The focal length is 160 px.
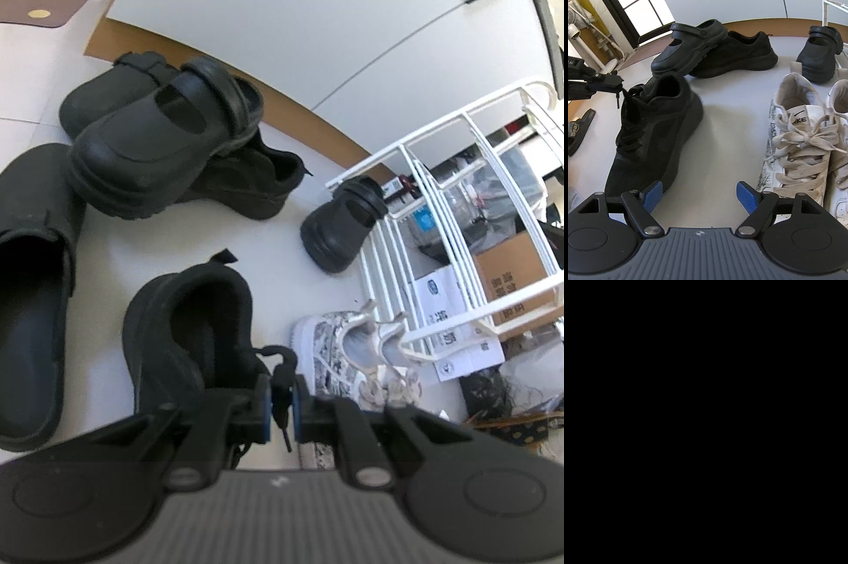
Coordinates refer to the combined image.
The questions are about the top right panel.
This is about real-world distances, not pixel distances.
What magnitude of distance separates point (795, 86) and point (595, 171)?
0.553 m

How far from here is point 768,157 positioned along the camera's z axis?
0.641 ft

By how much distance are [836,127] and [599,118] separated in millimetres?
797

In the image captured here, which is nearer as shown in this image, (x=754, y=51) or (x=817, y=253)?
(x=817, y=253)

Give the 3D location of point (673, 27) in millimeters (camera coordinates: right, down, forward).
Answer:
(-88, -301, 345)

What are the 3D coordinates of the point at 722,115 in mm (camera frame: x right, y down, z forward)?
(32, -54, 357)

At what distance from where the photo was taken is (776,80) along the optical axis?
376 mm

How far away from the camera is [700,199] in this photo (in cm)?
25.9

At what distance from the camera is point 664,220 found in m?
0.253

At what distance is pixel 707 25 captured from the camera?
1.284 ft

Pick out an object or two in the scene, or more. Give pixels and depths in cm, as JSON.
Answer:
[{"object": "white sneakers", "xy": [799, 151], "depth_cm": 16.1}]

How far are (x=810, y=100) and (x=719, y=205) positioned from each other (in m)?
0.227

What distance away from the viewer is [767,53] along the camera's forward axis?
0.383m

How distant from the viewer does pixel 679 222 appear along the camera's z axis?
0.245m

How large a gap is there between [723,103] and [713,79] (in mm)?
124

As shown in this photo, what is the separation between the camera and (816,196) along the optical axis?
139 mm

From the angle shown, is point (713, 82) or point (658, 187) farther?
point (713, 82)

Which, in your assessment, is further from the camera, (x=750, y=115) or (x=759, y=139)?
(x=750, y=115)
